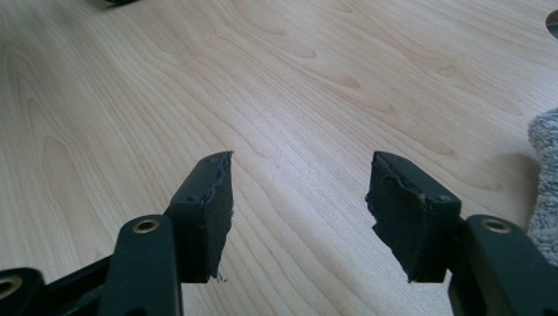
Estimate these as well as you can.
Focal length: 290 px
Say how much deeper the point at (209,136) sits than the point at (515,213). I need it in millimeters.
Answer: 56
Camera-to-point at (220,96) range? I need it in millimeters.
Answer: 238
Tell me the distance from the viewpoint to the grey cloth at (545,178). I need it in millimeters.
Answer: 149
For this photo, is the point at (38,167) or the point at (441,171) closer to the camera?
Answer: point at (441,171)
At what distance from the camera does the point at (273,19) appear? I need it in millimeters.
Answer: 276
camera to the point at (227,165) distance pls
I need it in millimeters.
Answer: 97
